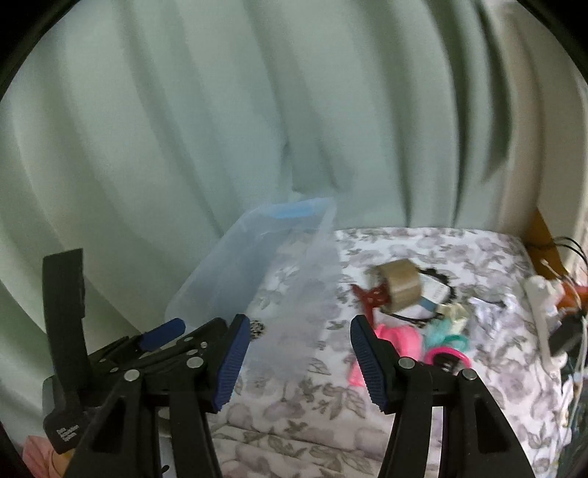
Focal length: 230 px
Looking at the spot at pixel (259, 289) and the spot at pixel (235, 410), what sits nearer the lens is the spot at pixel (235, 410).
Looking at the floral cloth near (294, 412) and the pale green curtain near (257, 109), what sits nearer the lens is the floral cloth.
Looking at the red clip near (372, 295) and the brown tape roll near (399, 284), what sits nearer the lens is the brown tape roll.
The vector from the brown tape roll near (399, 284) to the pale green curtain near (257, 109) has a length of 42.8 cm.
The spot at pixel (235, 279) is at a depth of 42.9 cm.
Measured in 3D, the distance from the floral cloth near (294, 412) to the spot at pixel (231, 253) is 30.4 cm.
